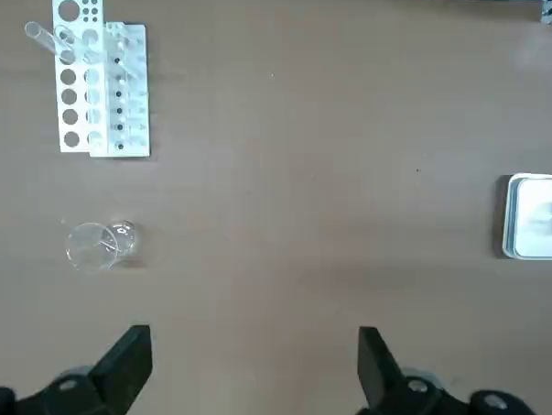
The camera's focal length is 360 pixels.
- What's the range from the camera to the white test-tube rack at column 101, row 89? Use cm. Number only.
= 51.4
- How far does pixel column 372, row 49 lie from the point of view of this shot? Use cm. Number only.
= 61.5
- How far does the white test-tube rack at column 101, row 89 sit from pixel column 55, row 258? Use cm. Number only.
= 31.6
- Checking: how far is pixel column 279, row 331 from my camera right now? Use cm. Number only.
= 63.6
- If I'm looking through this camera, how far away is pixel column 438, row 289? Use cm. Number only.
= 63.8
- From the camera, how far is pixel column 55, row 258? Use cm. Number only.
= 62.3
